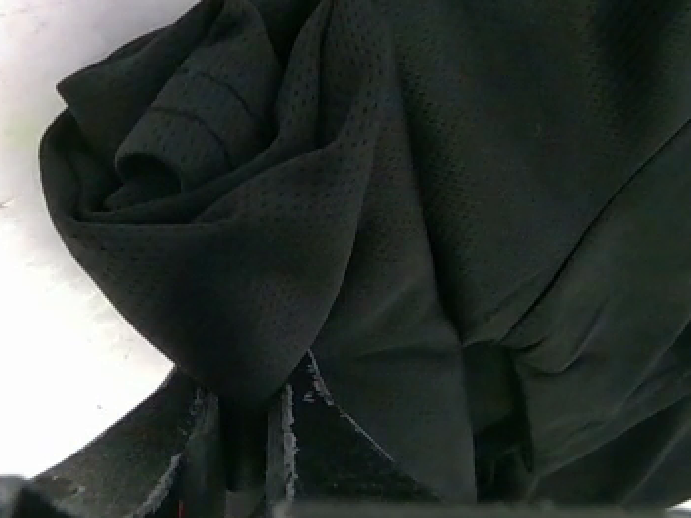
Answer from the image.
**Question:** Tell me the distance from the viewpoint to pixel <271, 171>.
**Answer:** 11.4 centimeters

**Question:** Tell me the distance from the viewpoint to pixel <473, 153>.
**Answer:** 14.2 centimeters

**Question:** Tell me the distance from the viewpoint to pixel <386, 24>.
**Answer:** 12.3 centimeters

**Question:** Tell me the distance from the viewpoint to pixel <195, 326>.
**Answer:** 11.4 centimeters

